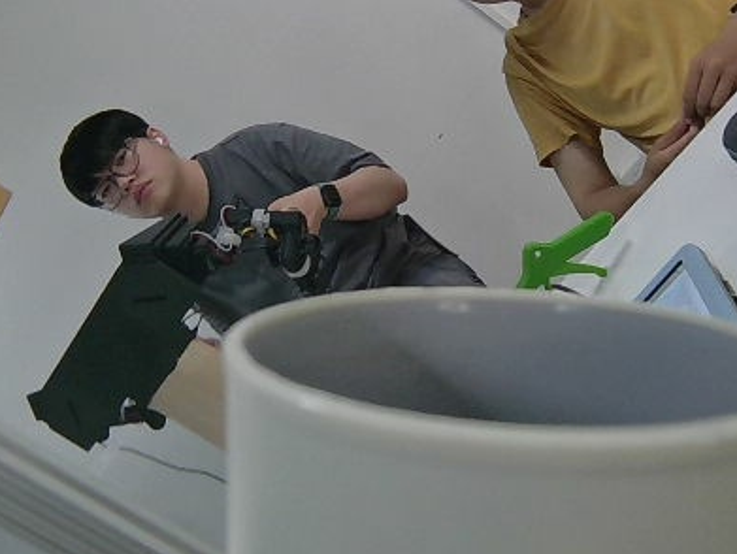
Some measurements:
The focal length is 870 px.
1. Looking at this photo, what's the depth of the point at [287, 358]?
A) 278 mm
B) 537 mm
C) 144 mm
C
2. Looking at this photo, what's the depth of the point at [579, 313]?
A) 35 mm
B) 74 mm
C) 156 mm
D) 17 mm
C
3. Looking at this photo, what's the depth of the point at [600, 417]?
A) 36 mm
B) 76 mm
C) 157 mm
C
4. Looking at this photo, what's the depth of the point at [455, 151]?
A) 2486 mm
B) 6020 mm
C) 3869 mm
A
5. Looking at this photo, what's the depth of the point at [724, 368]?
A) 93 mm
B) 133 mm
B
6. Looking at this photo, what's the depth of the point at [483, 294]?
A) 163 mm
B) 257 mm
A
